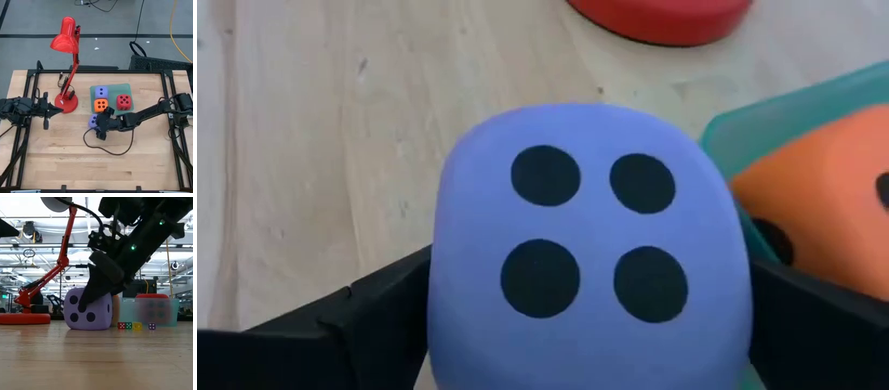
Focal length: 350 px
Are my finger tips less than 40 mm off from the die @ <586, 254>? Write 1 for yes and 0 for no. Answer: 1
